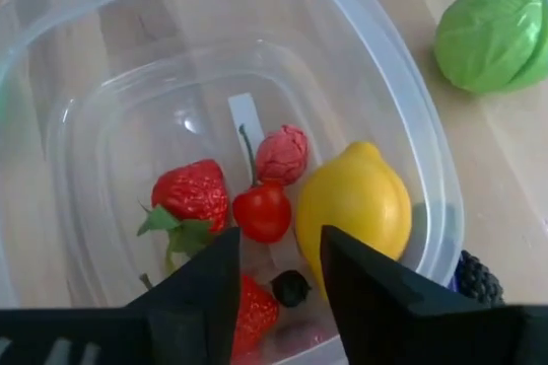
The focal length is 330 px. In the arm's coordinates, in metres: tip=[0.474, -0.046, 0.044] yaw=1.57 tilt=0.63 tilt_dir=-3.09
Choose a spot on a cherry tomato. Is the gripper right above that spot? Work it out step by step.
Cherry tomato: pixel (263, 211)
Going straight down, the gripper lands at: (281, 250)
Offset right in the image ≈ -0.007 m
Offset up in the image ≈ 0.013 m
Image right, in the arm's axes = (cos(yaw), sin(yaw)) = (cos(1.57), sin(1.57)) = (0.001, 1.000)
Image up, in the arm's axes = (-sin(yaw), cos(yaw)) = (-1.000, 0.001)
Move = offset right × image right + offset up × image up = -0.007 × (0.001, 1.000) + 0.013 × (-1.000, 0.001) = (-0.013, -0.007) m
Target = tip + move = (0.474, -0.046) + (-0.013, -0.007) = (0.461, -0.053) m
Length of the move = √((-0.013)² + (-0.007)²) = 0.015 m
Lined up (within 0.02 m)? 0.015 < 0.02, so yes
